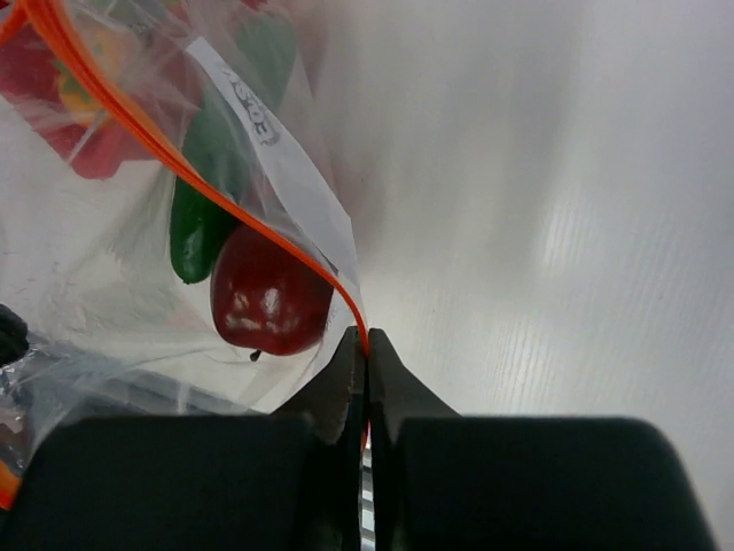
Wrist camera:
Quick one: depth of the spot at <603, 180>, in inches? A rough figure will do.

11 in

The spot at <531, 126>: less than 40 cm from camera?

yes

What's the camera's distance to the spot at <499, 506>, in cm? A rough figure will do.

3 cm

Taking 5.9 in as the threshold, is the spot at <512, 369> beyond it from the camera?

yes

